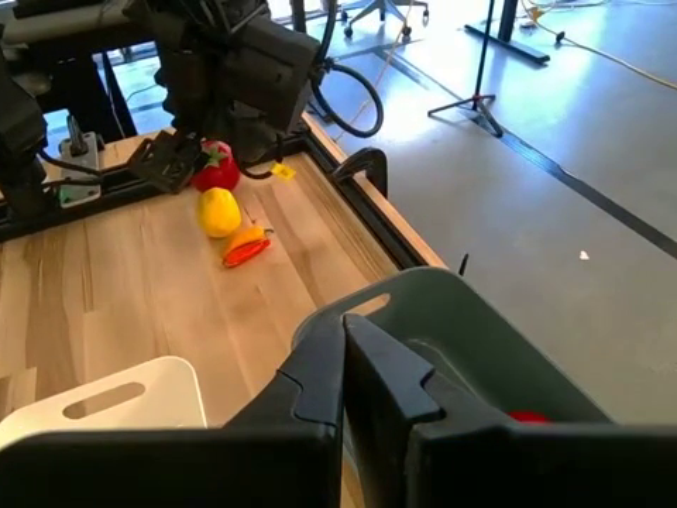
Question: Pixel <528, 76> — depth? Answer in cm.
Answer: 284.3 cm

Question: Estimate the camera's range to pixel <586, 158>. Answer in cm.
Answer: 217.8 cm

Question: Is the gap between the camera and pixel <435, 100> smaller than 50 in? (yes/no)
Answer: no

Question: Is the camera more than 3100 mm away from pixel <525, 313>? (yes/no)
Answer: no

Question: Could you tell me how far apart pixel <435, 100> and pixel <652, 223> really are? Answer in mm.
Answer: 1297 mm

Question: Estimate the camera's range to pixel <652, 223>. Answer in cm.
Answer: 183.8 cm

